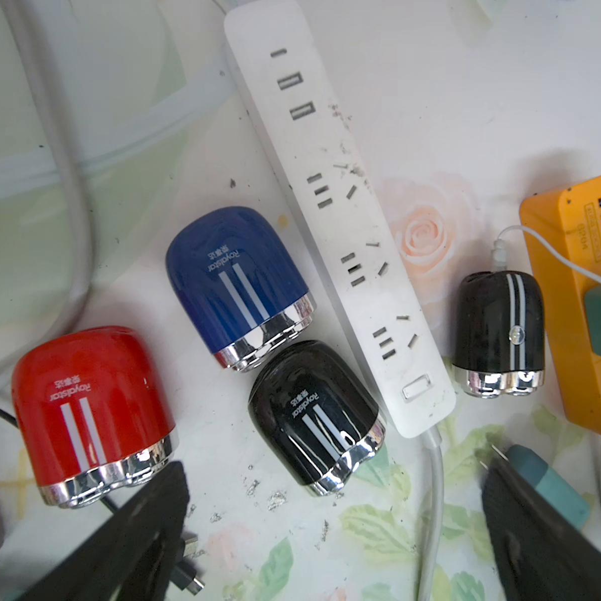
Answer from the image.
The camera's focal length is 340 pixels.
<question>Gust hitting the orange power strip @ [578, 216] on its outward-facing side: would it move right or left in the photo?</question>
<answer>left</answer>
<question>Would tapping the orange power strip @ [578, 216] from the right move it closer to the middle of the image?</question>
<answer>yes</answer>
